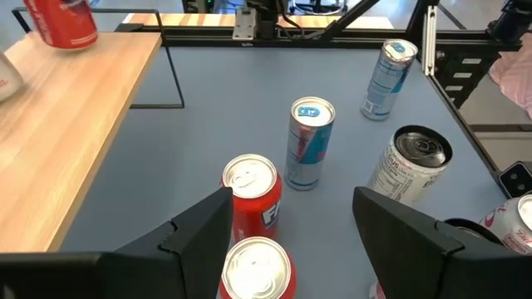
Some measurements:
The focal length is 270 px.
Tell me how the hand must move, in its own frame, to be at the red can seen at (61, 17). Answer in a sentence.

The TCP reaches the red can seen at (61, 17) after a tool-frame translation of 248 millimeters to the left, 96 millimeters up and 242 millimeters forward.

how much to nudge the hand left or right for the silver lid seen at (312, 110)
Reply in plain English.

41 millimeters to the right to line up with the silver lid seen at (312, 110).

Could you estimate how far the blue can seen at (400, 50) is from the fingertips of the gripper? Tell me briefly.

410 millimeters away.

